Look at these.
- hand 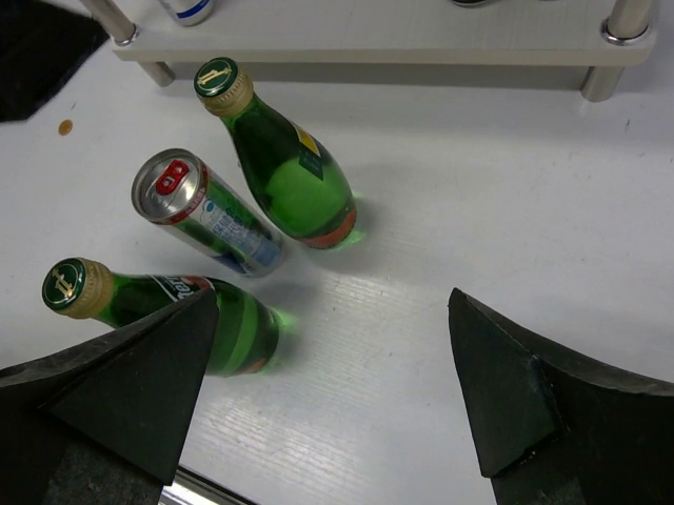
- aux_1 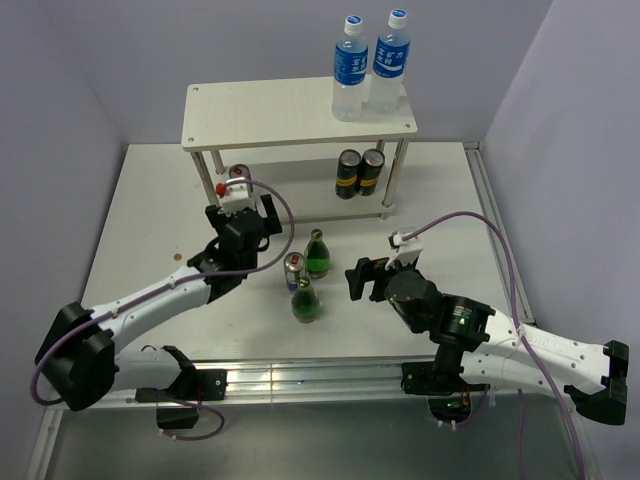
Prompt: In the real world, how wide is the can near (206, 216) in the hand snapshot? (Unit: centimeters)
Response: About 4.8 cm

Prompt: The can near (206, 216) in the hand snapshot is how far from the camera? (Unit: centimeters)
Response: About 26.8 cm

